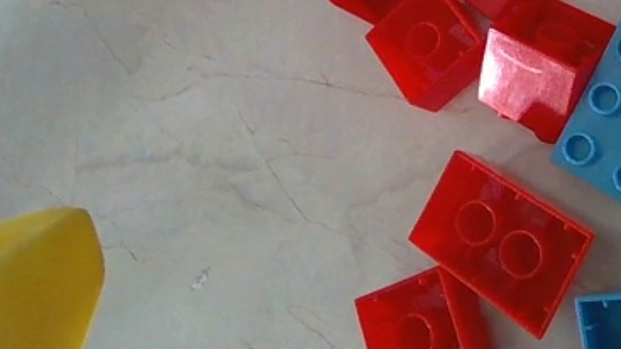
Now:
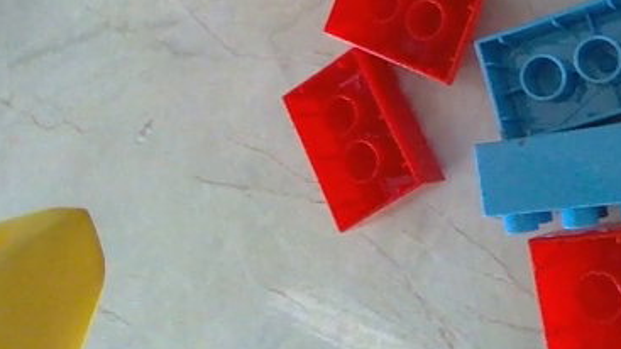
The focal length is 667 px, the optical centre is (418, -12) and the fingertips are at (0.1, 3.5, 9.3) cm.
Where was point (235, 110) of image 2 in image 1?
[298, 280]
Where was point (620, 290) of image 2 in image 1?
out of view
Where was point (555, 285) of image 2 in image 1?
out of view
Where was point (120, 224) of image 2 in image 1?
out of view
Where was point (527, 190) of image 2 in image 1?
out of view
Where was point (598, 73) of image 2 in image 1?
out of view
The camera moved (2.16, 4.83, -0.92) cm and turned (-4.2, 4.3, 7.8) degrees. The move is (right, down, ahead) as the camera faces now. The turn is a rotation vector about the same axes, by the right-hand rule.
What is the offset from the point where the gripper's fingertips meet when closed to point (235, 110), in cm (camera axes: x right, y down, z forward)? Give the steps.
In image 1: (298, 280)
Lens distortion: small
With the camera's turn undone = (298, 280) rotated by (4.2, -4.3, -7.8) degrees = (287, 244)
Parallax in y = 244 − 110 = 134 px
Pixels from centre = 244 − (-12) = 256 px
Depth = (focal length × move down − pixels from centre × move ahead) / parallax = (667 × 4.83 − 256 × (-0.92)) / 134 = (3221.61 − (-235.52)) / 134 = 3457.13 / 134 = 25.8 cm
Right of the camera = (x − centre x) × depth / focal length = (235 − 418) × 25.8 / 667 = -7.1 cm
Down from the camera = (y − centre y) × depth / focal length = (110 − (-12)) × 25.8 / 667 = 4.7 cm
From the fingertips = (right, down, depth) − fingertips = (-7.1, 4.7, 25.8) − (0.1, 3.5, 9.3) = (-7.2, 1.2, 16.5) cm
Between the fingers? no
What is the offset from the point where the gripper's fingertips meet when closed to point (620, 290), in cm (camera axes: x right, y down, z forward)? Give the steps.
In image 1: out of view, so can't triangulate
Depth by eye ≈ 16.7 cm
Right of the camera = (x − centre x) × depth / focal length = (620 − 418) × 16.7 / 667 = 5.1 cm
Down from the camera = (y − centre y) × depth / focal length = (290 − (-12)) × 16.7 / 667 = 7.6 cm
From the fingertips = (right, down, depth) − fingertips = (5.1, 7.6, 16.7) − (0.1, 3.5, 9.3) = (5.0, 4.1, 7.4) cm
Between the fingers? no
